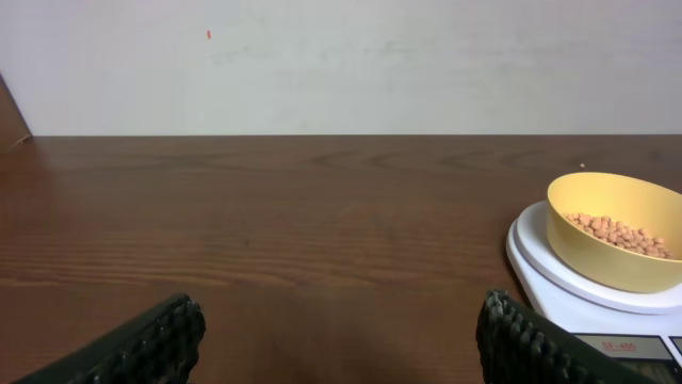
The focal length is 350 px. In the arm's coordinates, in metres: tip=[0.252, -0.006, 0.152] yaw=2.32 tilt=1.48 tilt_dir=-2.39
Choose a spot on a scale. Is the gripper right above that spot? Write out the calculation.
Scale: pixel (626, 321)
Spot straight below the gripper: below the image
Gap right in the image ≈ 0.215 m
Gap up in the image ≈ 0.108 m
Image right, in the arm's axes = (cos(yaw), sin(yaw)) = (cos(2.32), sin(2.32)) = (-0.681, 0.732)
Image up, in the arm's axes = (-sin(yaw), cos(yaw)) = (-0.732, -0.681)
Move = gap right × image right + gap up × image up = 0.215 × (-0.681, 0.732) + 0.108 × (-0.732, -0.681) = (-0.225, 0.084) m
Goal = tip + move = (0.252, -0.006) + (-0.225, 0.084) = (0.027, 0.078) m
Distance to move = √((-0.225)² + 0.084²) = 0.240 m
Lined up (within 0.02 m)? 0.240 ≥ 0.02, so no
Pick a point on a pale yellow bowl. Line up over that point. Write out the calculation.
Pale yellow bowl: pixel (595, 193)
Spot straight below the gripper: below the image
Gap right in the image ≈ 0.241 m
Gap up in the image ≈ 0.217 m
Image right, in the arm's axes = (cos(yaw), sin(yaw)) = (cos(2.32), sin(2.32)) = (-0.681, 0.732)
Image up, in the arm's axes = (-sin(yaw), cos(yaw)) = (-0.732, -0.681)
Move = gap right × image right + gap up × image up = 0.241 × (-0.681, 0.732) + 0.217 × (-0.732, -0.681) = (-0.323, 0.029) m
Goal = tip + move = (0.252, -0.006) + (-0.323, 0.029) = (-0.071, 0.023) m
Distance to move = √((-0.323)² + 0.029²) = 0.324 m
Lined up before the move (within 0.02 m)? 0.324 ≥ 0.02, so no
